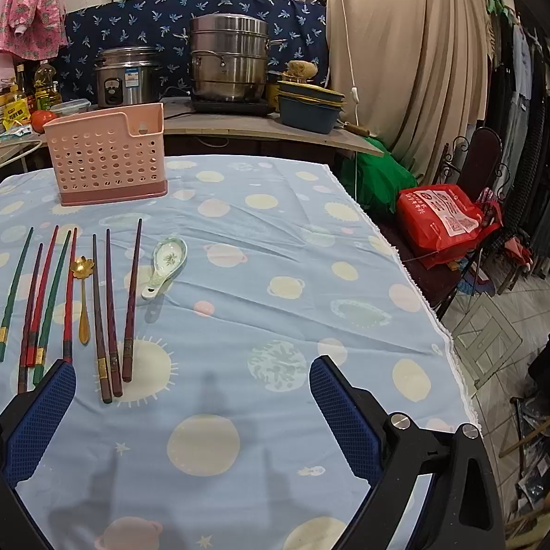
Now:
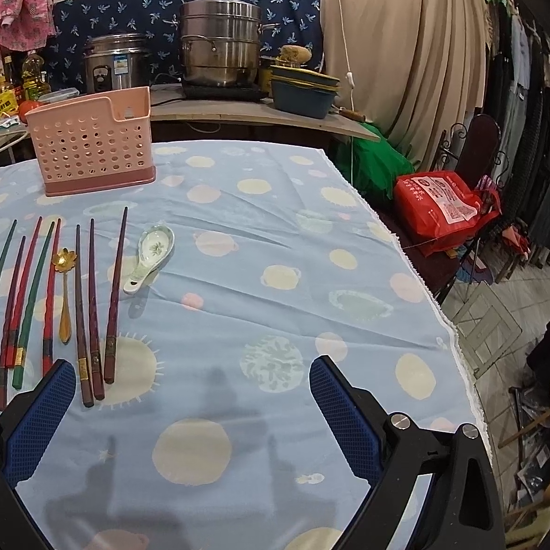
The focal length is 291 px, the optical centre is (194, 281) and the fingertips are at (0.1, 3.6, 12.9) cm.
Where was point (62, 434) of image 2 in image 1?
[82, 428]
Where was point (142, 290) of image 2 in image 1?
[157, 297]
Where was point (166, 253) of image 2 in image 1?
[179, 263]
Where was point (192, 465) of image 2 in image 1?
[203, 457]
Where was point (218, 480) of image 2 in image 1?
[228, 471]
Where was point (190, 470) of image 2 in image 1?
[202, 462]
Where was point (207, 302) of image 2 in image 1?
[218, 309]
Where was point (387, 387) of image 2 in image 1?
[384, 389]
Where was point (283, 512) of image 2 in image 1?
[286, 505]
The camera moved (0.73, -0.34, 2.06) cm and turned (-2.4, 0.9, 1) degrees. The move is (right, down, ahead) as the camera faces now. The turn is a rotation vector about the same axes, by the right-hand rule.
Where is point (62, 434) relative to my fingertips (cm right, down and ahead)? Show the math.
Same point in image 1: (82, 428)
Lens distortion: too large to triangulate
Depth by eye ≈ 17.3 cm
Right of the camera ≈ -9.5 cm
Down from the camera ≈ 11.0 cm
From the fingertips = (right, down, depth) - fingertips = (-9.5, 11.0, 17.3) - (0.1, 3.6, 12.9) = (-9.6, 7.4, 4.4) cm
Is that point where the fingertips would close? no
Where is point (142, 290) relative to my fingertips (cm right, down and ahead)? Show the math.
Same point in image 1: (157, 297)
Lens distortion: small
With the camera's turn undone = (157, 297) rotated by (2.4, -0.9, -1) degrees = (153, 285)
Shift in x = 153 - 142 = 11 px
Pixels from centre = 153 - 194 = -41 px
Depth = (focal length * move right - pixels from centre * move ahead) / shift = (291 * 0.73 - (-41) * 2.06) / 11 = (212.43 - (-84.46)) / 11 = 296.89 / 11 = 27.0 cm
Right of the camera = (x - centre x) * depth / focal length = (142 - 194) * 27.0 / 291 = -4.8 cm
Down from the camera = (y - centre y) * depth / focal length = (290 - 281) * 27.0 / 291 = 0.8 cm
From the fingertips = (right, down, depth) - fingertips = (-4.8, 0.8, 27.0) - (0.1, 3.6, 12.9) = (-4.9, -2.8, 14.1) cm
Is that point where the fingertips would close? no
